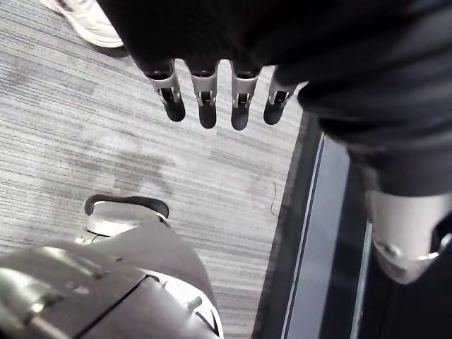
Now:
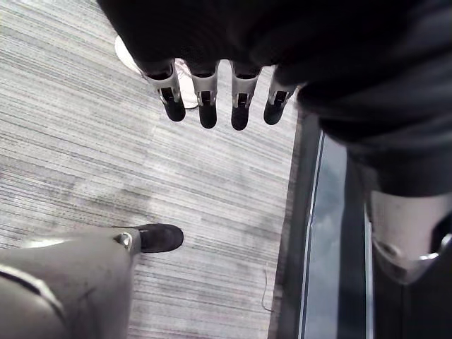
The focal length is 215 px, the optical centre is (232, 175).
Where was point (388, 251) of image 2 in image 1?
on the gripper
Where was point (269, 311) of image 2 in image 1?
[276, 216]
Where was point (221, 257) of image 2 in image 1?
[235, 168]
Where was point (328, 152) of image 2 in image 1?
hidden
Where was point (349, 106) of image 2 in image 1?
on the gripper
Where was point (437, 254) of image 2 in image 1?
on the gripper
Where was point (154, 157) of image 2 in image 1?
hidden
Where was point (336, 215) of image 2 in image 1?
hidden
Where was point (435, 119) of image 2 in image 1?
on the gripper
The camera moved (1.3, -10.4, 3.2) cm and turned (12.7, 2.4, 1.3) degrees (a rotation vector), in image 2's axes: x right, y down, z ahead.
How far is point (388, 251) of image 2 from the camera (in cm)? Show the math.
In image 1: it moves with the camera, so can't triangulate
Depth ≈ 10.3 cm
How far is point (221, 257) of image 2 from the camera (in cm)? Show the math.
In image 1: (235, 168)
Lens distortion: small
With the camera's turn undone = (235, 168) rotated by (-12.7, -2.4, -1.3) degrees = (226, 216)
Parallax in y = 216 - 257 = -41 px
Pixels from centre = 216 - 175 = 41 px
Depth = (focal length * move down - pixels from centre * move ahead) / parallax = (215 * (-10.4) - 41 * 3.2) / (-41) = (-2236 - 131.2) / (-41) = -2367.2 / (-41) = 57.7 cm
